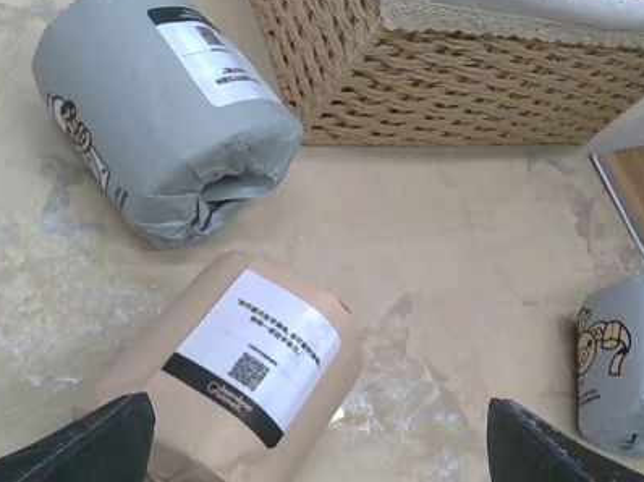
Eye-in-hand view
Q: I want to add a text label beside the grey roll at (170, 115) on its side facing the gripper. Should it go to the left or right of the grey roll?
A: right
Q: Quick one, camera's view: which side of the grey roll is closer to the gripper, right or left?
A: right
